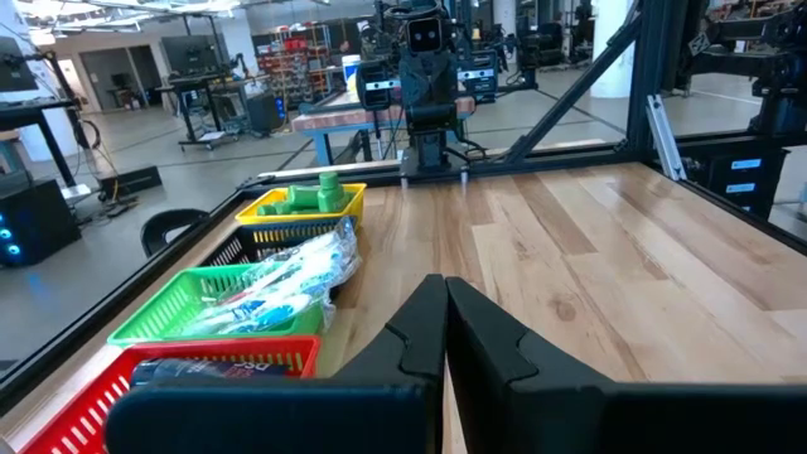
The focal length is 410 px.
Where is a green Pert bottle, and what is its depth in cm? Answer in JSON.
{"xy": [332, 196], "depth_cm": 52.0}
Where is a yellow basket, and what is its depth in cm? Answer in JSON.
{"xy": [247, 216], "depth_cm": 54.4}
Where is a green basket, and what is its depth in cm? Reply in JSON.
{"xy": [172, 308], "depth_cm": 37.8}
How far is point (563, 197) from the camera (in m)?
0.622
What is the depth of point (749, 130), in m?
0.727
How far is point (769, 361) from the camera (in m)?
0.292
